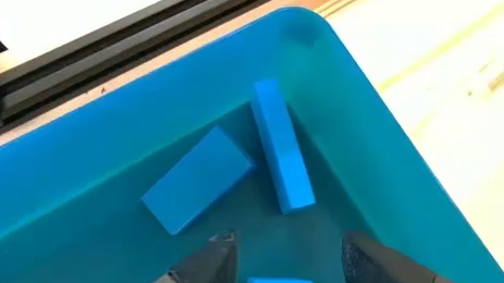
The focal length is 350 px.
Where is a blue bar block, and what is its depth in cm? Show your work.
Pixel: (216, 164)
Opposite edges: (158, 219), (235, 146)
Size in the image = √((235 − 158)² + (219 − 146)²) = 106 px
Actual size ≈ 6.0 cm
Distance from the camera = focal length × actual size ÷ size in the image = 350 × 6.0 ÷ 106 = 19.8 cm
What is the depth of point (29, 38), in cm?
21.6
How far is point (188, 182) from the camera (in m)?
0.197
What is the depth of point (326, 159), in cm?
22.5
